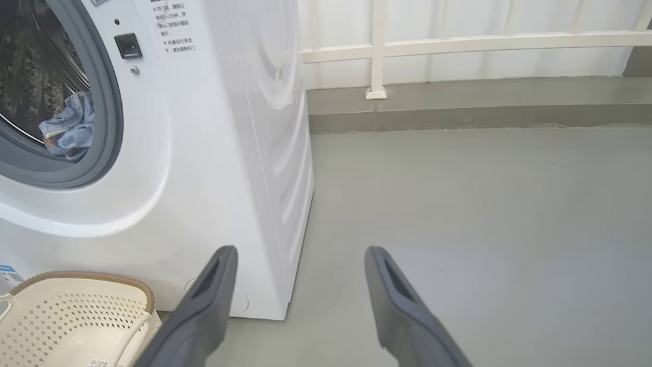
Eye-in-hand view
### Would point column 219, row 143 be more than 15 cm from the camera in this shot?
yes

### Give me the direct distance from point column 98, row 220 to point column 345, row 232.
47 cm

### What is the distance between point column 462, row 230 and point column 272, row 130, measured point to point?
46 cm

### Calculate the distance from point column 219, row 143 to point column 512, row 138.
90 cm

